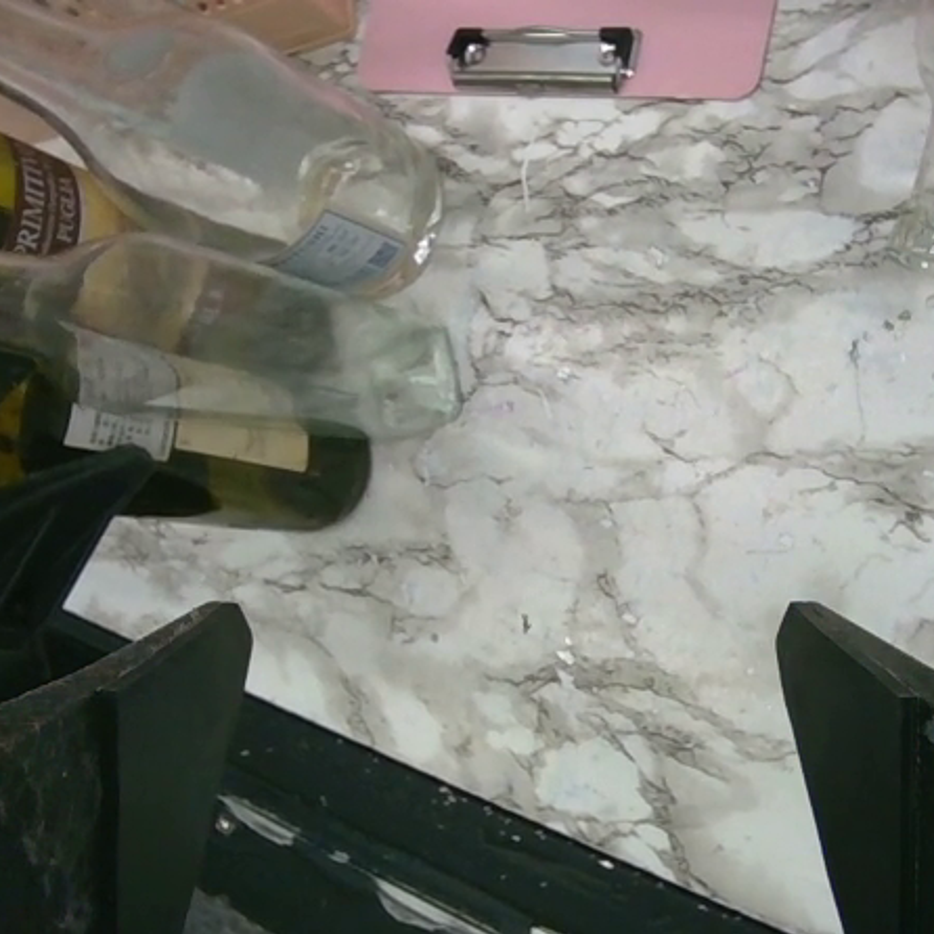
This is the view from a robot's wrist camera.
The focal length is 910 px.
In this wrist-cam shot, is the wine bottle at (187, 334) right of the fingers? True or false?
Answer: false
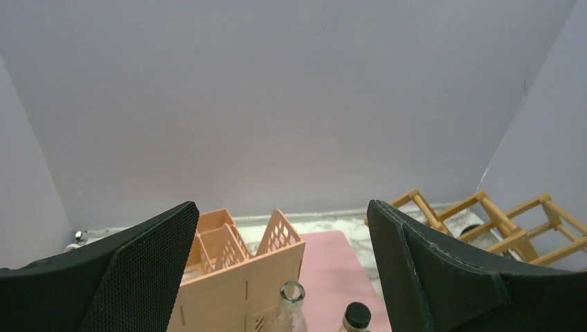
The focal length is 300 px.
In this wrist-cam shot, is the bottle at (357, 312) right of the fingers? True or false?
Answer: true
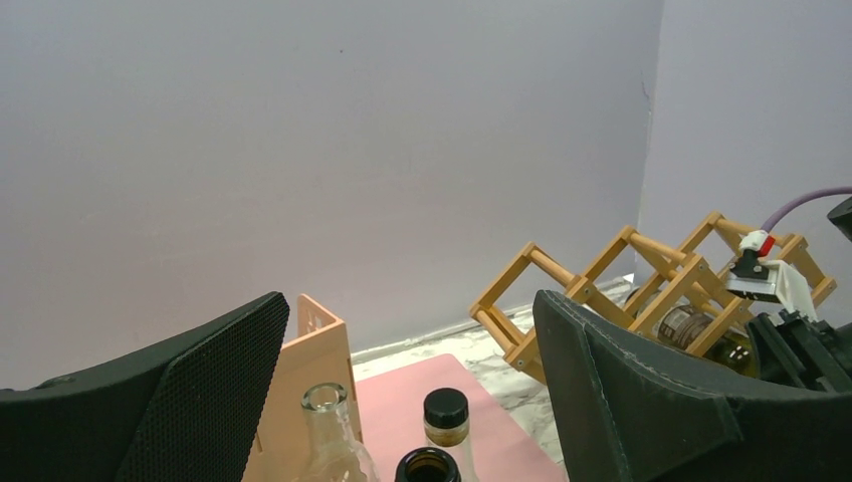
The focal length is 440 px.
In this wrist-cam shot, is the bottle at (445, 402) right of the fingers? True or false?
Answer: true
